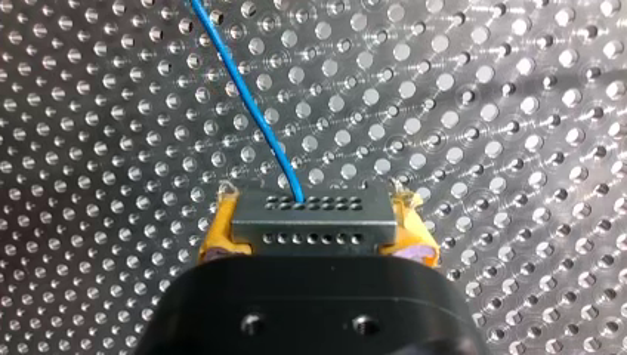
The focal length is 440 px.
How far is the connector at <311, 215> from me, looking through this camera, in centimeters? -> ~11.5 cm
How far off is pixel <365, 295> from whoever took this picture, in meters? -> ~0.079 m
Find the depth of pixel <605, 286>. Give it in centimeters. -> ~24.4 cm
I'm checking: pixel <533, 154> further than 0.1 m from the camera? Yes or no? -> yes
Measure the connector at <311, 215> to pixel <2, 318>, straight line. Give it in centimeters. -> ~35.2 cm
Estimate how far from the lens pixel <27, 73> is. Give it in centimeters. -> ~29.8 cm
